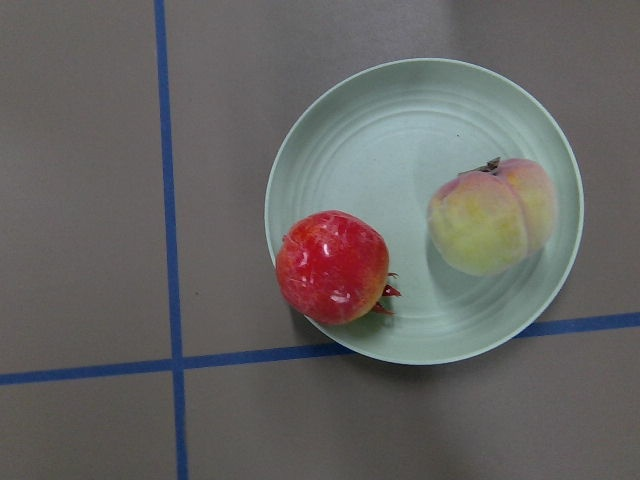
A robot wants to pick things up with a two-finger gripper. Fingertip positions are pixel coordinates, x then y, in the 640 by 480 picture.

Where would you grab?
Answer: [[448, 165], [535, 271]]

